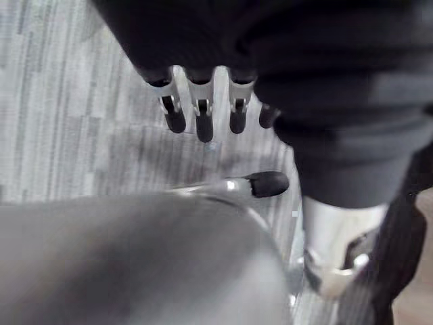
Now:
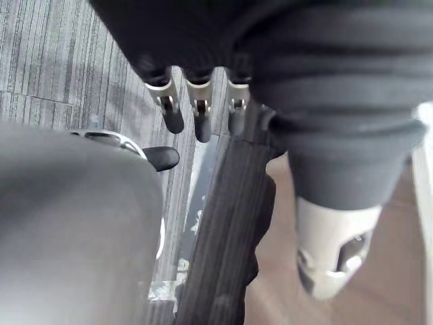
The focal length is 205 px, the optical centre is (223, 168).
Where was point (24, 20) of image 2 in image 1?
hidden
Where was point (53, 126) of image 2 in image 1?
[180, 153]
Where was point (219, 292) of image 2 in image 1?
out of view
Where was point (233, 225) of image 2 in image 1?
hidden
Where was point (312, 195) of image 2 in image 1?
on the gripper
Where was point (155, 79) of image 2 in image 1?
on the gripper
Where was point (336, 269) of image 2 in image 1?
on the gripper
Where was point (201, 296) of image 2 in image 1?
out of view
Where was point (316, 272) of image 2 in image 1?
on the gripper
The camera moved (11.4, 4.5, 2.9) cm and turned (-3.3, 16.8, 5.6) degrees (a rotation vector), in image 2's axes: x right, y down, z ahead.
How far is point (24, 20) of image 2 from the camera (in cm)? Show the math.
Match in image 1: hidden, so can't triangulate
Depth by eye ≈ 44.5 cm
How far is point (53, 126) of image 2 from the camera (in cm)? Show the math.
Match in image 1: (180, 153)
Lens distortion: small
Without the rotation = (180, 153) rotated by (3.3, -16.8, -5.6) degrees = (109, 147)
Parallax in x = 109 − 53 = 56 px
Pixels from centre = 109 − 223 = -114 px
Depth = (focal length × move right − pixels from centre × move ahead) ÷ parallax = (205 × 11.4 − (-114) × 2.9) ÷ 56 = (2337 − (-330.6)) ÷ 56 = 2667.6 ÷ 56 = 47.6 cm
